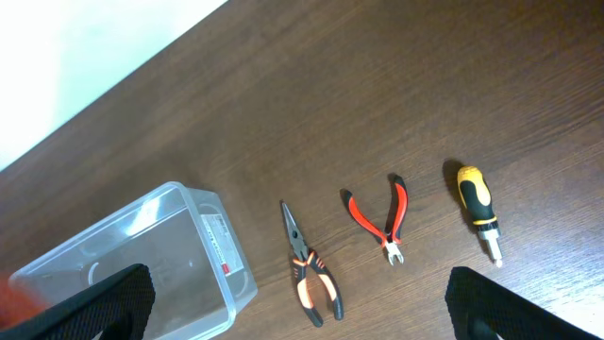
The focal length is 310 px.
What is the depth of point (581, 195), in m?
0.34
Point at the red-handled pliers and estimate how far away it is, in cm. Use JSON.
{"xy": [389, 236], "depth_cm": 38.4}
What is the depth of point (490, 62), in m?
0.38
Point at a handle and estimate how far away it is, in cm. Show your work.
Position in the image: (475, 192)
Opposite edges: (467, 166), (485, 225)
Span in the image = √((485 - 467)² + (225 - 166)²) = 62 px
Real span ≈ 6.9 cm
Depth = focal length × real span / span in the image = 310 × 6.9 / 62 = 34.5 cm
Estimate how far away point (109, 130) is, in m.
0.53
